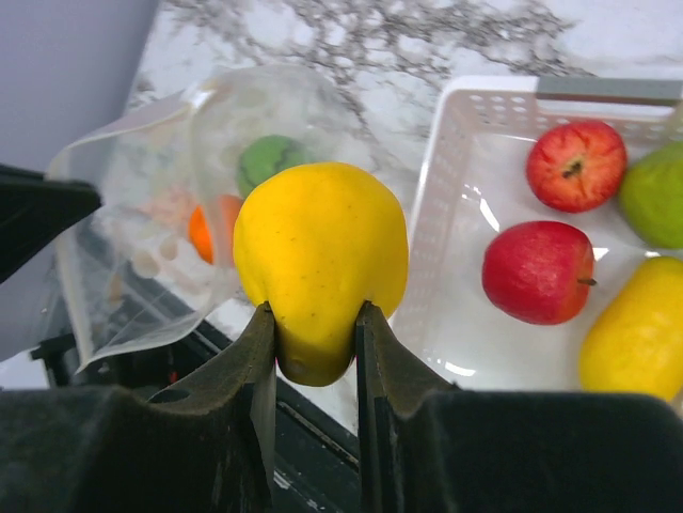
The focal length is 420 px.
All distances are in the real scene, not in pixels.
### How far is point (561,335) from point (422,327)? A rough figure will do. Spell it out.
eleven centimetres

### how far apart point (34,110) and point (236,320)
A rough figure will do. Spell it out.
forty centimetres

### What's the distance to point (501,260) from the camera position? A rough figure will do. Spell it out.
thirty centimetres

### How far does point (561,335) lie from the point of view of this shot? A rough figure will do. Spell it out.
thirty-three centimetres

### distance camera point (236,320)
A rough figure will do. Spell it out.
forty-nine centimetres

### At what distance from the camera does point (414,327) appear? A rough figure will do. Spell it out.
thirty-six centimetres

